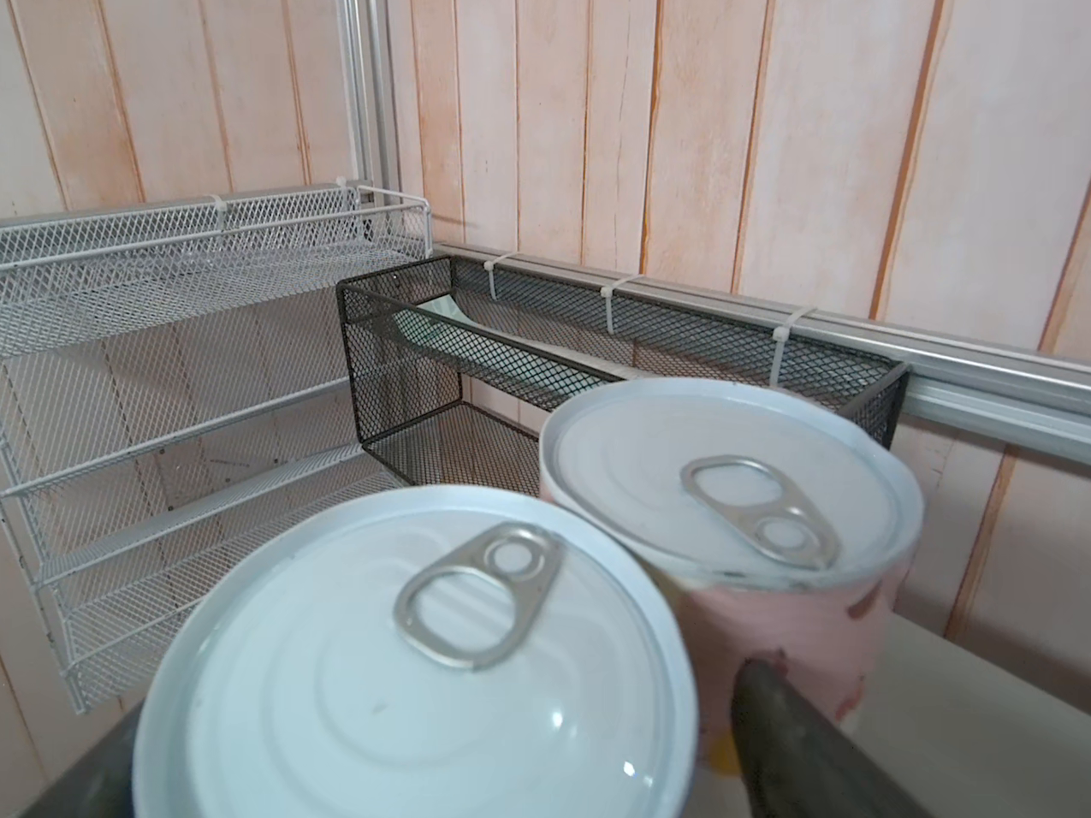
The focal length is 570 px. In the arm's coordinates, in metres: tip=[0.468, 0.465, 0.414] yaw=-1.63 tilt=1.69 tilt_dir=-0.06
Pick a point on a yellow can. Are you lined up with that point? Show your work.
Yellow can: at (412, 690)
Where the gripper would land if it went straight down: (457, 691)
Gap right in the image ~ -0.005 m
Gap up in the image ~ -0.012 m
Image right, in the arm's axes = (cos(yaw), sin(yaw)) = (cos(-1.63), sin(-1.63)) = (-0.059, -0.998)
Image up, in the arm's axes = (-sin(yaw), cos(yaw)) = (0.998, -0.059)
Move = gap right * image right + gap up * image up = -0.005 * (-0.059, -0.998) + (-0.012) * (0.998, -0.059) = (-0.012, 0.006) m
Target = tip + move = (0.468, 0.465) + (-0.012, 0.006) = (0.456, 0.471) m
Length of the move = sqrt((-0.012)**2 + 0.006**2) = 0.013 m
Lined up (within 0.02 m)? 0.013 < 0.02, so yes
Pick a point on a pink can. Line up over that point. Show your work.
Pink can: at (794, 619)
Where the gripper would land if it went straight down: (457, 691)
Gap right in the image ~ 0.057 m
Gap up in the image ~ 0.003 m
Image right, in the arm's axes = (cos(yaw), sin(yaw)) = (cos(-1.63), sin(-1.63)) = (-0.059, -0.998)
Image up, in the arm's axes = (-sin(yaw), cos(yaw)) = (0.998, -0.059)
Move = gap right * image right + gap up * image up = 0.057 * (-0.059, -0.998) + 0.003 * (0.998, -0.059) = (0.000, -0.057) m
Target = tip + move = (0.468, 0.465) + (0.000, -0.057) = (0.468, 0.408) m
Length of the move = sqrt(0.000**2 + (-0.057)**2) = 0.057 m
Lined up before moving (within 0.02 m)? 0.057 >= 0.02, so no
